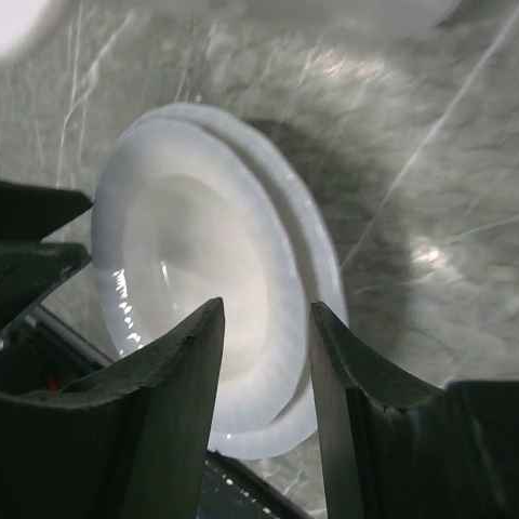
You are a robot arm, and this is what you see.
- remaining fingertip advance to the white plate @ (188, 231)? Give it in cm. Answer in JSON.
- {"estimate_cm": 10.8}
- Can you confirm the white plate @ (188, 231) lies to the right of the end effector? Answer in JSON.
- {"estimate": false}
